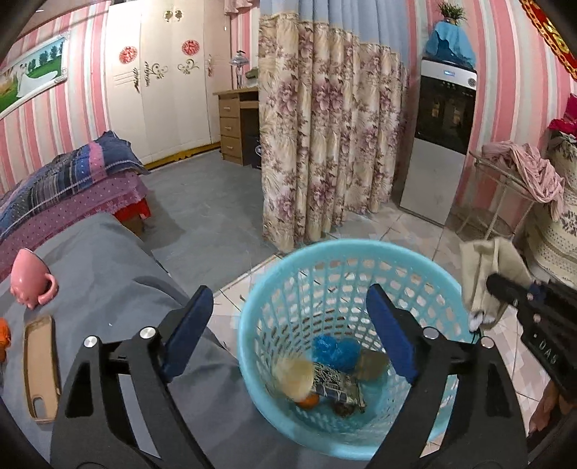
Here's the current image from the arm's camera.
lens-to-grey bed at x=108, y=260 distance: 24.6 cm
farther target (the basket at x=447, y=289, the blue wad at x=335, y=348): The blue wad
line length the blue wad at x=335, y=348 to the spot at pixel x=392, y=395: 13.2 cm
distance from the basket at x=447, y=289 to the spot at pixel x=282, y=140: 62.4 cm
closer: the spot at pixel x=392, y=395 or the spot at pixel x=457, y=94: The spot at pixel x=392, y=395
the spot at pixel x=289, y=62 distance from lens: 52.1 cm
depth of the spot at pixel x=134, y=120: 173.3 cm
the spot at pixel x=142, y=96 depth: 167.1 cm
